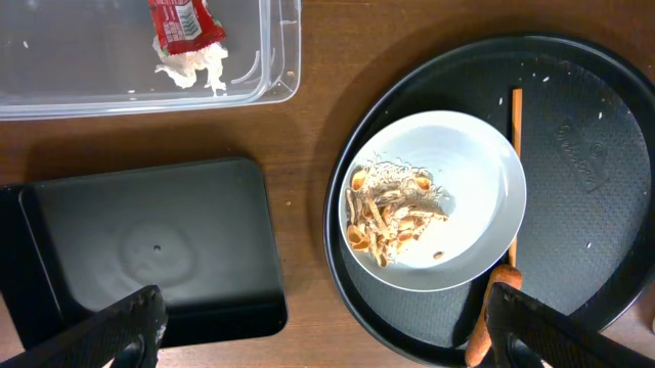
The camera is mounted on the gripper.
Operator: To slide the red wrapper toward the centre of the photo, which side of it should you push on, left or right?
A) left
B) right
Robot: A
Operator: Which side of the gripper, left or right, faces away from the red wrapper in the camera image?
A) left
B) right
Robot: B
